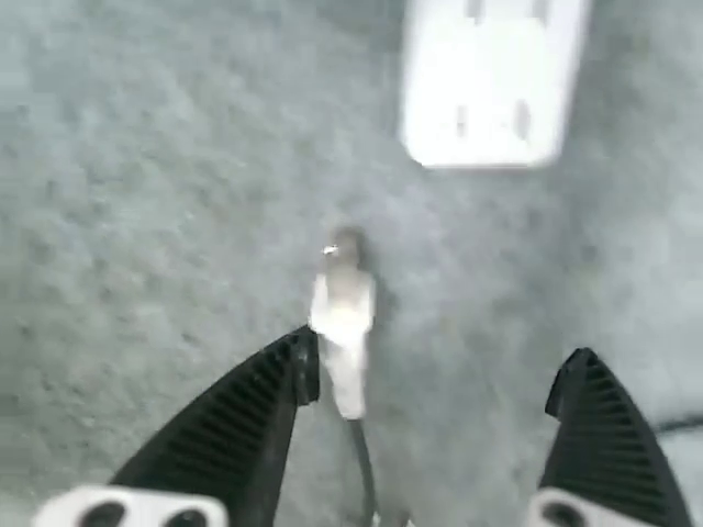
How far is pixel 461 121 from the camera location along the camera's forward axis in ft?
0.33

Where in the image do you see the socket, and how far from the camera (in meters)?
[494, 82], 0.097 meters

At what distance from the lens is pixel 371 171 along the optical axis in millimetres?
123

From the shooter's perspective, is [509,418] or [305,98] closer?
[305,98]

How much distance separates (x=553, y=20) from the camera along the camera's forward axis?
92 mm

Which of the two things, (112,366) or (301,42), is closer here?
(301,42)

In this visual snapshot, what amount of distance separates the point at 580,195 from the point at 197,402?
0.10m

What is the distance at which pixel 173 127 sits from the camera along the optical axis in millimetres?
116

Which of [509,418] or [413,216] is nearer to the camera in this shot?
[413,216]

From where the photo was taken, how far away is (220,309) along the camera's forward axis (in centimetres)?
13.8

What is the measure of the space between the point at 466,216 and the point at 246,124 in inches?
2.35

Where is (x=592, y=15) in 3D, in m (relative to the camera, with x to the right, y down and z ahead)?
(0.051, -0.055, 0.110)

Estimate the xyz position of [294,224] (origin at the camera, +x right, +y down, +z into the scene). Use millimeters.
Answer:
(-18, -10, 128)

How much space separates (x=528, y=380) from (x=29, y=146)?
5.95 inches

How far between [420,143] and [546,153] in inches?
1.06

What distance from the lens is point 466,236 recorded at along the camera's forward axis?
133mm

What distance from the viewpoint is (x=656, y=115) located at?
12.1cm

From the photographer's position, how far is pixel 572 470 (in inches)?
3.45

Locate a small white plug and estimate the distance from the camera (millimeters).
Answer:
(342, 318), 118 millimeters
